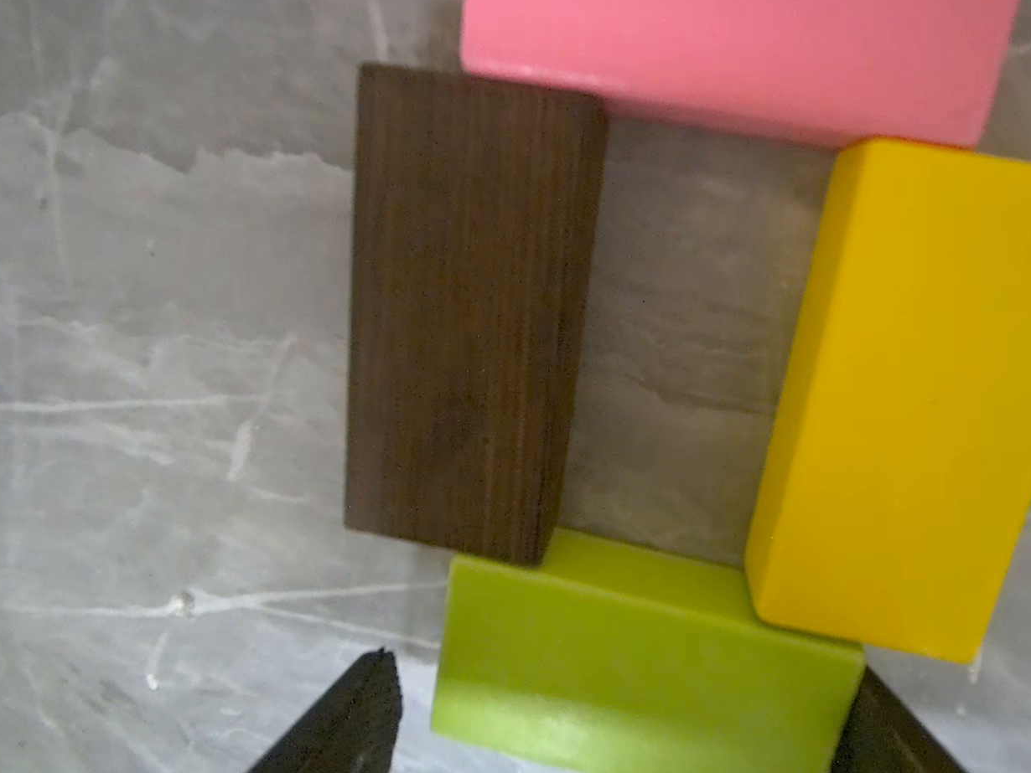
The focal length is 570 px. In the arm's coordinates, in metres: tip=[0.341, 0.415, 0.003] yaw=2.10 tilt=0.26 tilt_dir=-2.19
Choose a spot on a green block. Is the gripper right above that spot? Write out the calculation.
Green block: pixel (636, 693)
Going straight down, the gripper lands at: (599, 684)
Offset right in the image ≈ 0.007 m
Offset up in the image ≈ 0.012 m
Image right, in the arm's axes = (cos(yaw), sin(yaw)) = (cos(2.10), sin(2.10)) = (-0.505, 0.863)
Image up, in the arm's axes = (-sin(yaw), cos(yaw)) = (-0.863, -0.505)
Move = offset right × image right + offset up × image up = 0.007 × (-0.505, 0.863) + 0.012 × (-0.863, -0.505) = (-0.014, 0.000) m
Goal = tip + move = (0.341, 0.415) + (-0.014, 0.000) = (0.327, 0.415) m
Distance to move = √((-0.014)² + 0.000²) = 0.014 m
Lined up (within 0.02 m)? 0.014 < 0.02, so yes
